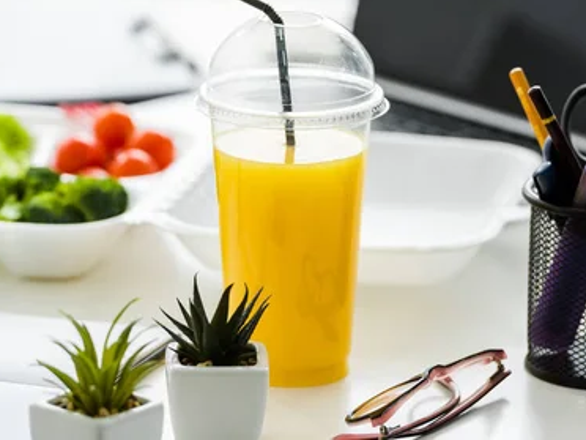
is the point at (x=566, y=2) behind the black drinking straw at (x=276, y=41) depth-wise
(yes/no) Yes
Tell me how far into the scene the clear plastic lid at (x=309, y=73) sits, measured from the camera. Give it in feet. No need to be exact. Say it as you would aloud. Four feet
does the point at (x=487, y=317) exceed 2 feet in distance from the camera
(yes/no) Yes
